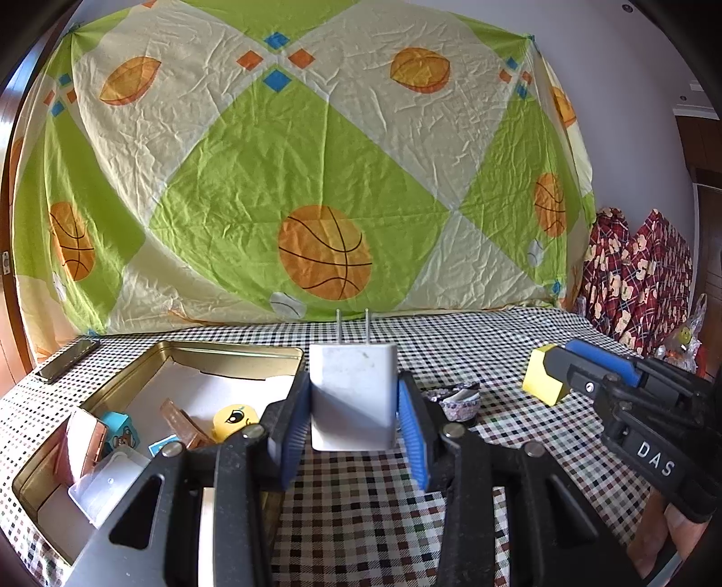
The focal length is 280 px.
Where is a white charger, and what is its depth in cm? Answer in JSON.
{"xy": [354, 394], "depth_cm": 10.9}
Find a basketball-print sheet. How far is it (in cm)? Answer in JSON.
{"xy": [214, 161], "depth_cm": 34.6}
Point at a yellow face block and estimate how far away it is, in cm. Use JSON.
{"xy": [537, 384], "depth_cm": 13.8}
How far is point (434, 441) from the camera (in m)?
0.073
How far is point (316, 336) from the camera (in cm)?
43.8
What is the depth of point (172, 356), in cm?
29.7
